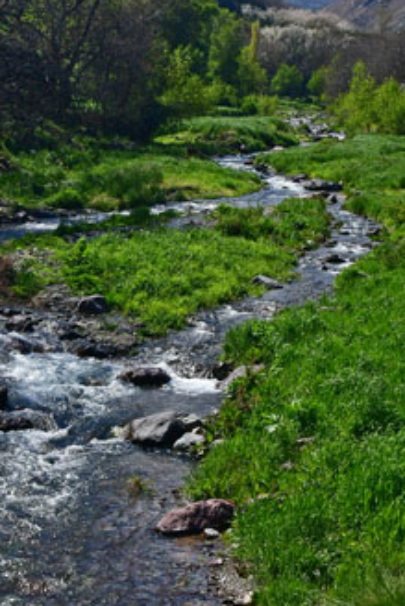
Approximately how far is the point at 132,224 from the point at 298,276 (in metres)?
9.50

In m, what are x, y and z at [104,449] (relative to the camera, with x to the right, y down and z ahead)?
(-1.71, 2.55, 12.02)

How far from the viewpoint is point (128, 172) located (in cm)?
4090

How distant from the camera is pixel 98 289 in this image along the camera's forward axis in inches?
838

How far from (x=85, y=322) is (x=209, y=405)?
6.15m

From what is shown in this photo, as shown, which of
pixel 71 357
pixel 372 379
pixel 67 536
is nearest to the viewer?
pixel 67 536

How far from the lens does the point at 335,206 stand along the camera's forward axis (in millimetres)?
40242

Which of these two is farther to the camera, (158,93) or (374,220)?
(158,93)

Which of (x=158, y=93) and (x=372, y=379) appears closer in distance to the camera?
(x=372, y=379)

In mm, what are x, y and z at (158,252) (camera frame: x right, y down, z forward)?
(-1611, -1843, 24726)

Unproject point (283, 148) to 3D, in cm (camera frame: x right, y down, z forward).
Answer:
(853, -1633, 7287)

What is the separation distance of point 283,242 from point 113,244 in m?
7.79

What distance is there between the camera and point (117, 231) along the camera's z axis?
29242 millimetres

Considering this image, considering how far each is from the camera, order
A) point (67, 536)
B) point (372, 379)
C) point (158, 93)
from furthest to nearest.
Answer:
1. point (158, 93)
2. point (372, 379)
3. point (67, 536)

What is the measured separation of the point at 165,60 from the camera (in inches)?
2979

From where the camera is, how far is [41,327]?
18259 millimetres

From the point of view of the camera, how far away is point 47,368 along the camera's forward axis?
15.5 m

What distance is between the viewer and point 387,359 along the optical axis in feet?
44.4

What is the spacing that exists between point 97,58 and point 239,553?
193ft

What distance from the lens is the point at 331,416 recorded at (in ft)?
36.8

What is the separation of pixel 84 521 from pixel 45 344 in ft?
26.2

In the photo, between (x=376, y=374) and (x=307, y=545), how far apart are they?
17.2 feet

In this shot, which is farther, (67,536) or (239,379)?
(239,379)
